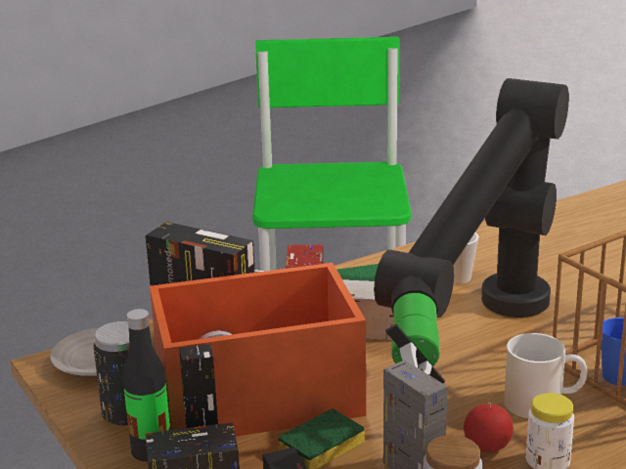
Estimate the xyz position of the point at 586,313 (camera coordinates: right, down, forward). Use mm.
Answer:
(490, 141, 2039)

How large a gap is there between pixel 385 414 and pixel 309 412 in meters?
0.17

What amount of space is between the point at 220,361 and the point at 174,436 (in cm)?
13.4

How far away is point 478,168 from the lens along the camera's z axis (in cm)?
187.9

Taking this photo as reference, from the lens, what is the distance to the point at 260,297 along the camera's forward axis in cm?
184.8

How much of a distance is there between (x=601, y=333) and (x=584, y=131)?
133.04 inches

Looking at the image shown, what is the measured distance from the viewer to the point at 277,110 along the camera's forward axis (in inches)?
211.30

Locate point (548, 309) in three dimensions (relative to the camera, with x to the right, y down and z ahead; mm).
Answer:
(425, 135, 2055)

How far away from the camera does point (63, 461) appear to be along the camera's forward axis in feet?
9.51

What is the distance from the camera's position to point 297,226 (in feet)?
10.23

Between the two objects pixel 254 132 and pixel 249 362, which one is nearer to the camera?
pixel 249 362

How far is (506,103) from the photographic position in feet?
6.35

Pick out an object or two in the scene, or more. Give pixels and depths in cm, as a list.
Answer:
- box (411, 414): 155.6 cm
- bottle (144, 385): 161.2 cm

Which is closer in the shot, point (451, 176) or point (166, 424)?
point (166, 424)

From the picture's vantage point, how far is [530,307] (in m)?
2.02

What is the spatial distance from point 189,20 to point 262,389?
4.04 m

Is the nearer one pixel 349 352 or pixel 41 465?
pixel 349 352

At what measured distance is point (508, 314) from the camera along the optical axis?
2028 mm
